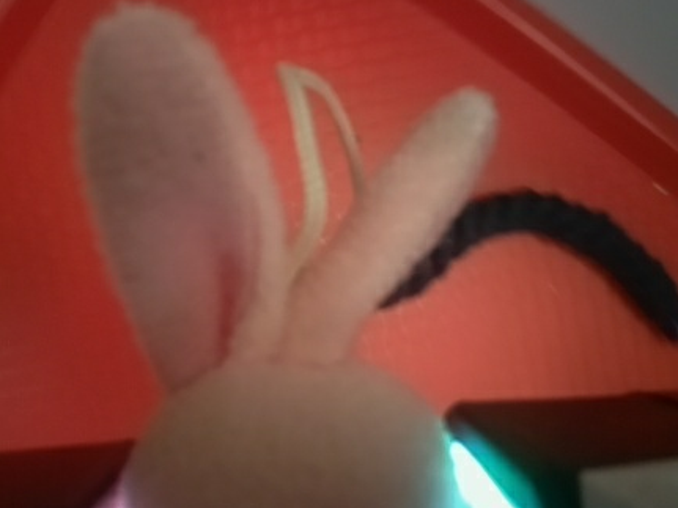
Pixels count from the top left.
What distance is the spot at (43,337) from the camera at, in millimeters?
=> 181 mm.
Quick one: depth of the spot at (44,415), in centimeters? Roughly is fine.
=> About 18 cm from the camera.
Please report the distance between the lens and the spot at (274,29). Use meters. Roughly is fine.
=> Close to 0.19 m.
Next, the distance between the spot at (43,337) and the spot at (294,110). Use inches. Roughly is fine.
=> approx 5 in
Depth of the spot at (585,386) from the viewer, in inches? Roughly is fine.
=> 8 in or so.
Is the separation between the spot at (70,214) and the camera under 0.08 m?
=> no
